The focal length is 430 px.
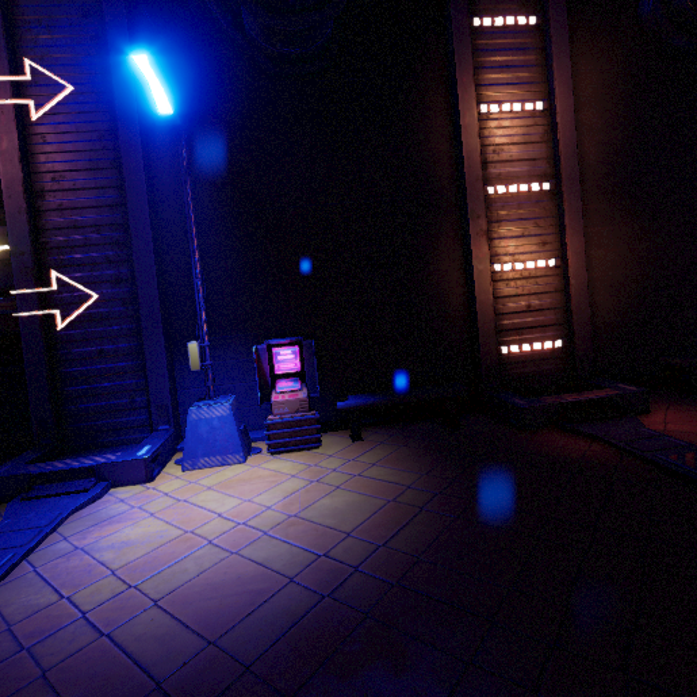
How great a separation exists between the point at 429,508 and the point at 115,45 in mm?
9439

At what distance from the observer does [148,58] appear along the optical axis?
215 inches

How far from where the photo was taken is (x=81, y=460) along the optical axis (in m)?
7.10

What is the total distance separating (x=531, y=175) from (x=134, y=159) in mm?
7987

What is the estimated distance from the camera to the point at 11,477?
679cm

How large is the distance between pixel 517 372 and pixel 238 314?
602 cm

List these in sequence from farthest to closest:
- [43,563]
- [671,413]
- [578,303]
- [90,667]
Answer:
[578,303]
[671,413]
[43,563]
[90,667]

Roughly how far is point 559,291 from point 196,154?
8.08m

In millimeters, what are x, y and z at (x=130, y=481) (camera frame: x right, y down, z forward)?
(-3440, 2056, 7014)

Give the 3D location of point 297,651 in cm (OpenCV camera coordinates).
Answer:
(-39, 226, 346)

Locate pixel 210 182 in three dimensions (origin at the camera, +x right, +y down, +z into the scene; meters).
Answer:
(-2.76, -3.36, 8.41)

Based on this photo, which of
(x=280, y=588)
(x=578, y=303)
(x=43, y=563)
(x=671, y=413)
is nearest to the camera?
(x=280, y=588)

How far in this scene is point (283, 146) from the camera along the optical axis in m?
8.50

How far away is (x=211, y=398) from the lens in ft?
25.7

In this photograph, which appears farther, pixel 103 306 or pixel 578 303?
pixel 578 303

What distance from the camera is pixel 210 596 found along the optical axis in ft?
13.8

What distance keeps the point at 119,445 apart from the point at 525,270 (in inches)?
354

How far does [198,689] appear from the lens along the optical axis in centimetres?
322

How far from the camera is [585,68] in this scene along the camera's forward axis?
9.07 m

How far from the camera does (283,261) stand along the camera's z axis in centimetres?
875

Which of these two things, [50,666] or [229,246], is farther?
[229,246]

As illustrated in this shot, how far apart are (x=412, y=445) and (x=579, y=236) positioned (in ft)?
18.8

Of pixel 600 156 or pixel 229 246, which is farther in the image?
pixel 600 156
